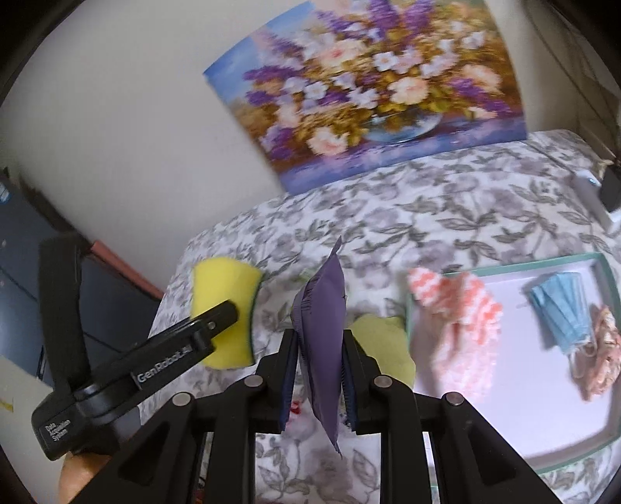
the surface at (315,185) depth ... 54.4 cm
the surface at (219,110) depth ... 45.2 cm
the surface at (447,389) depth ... 16.1 cm
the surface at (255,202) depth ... 69.6 cm
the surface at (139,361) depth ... 8.2 cm
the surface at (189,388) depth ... 40.8 cm
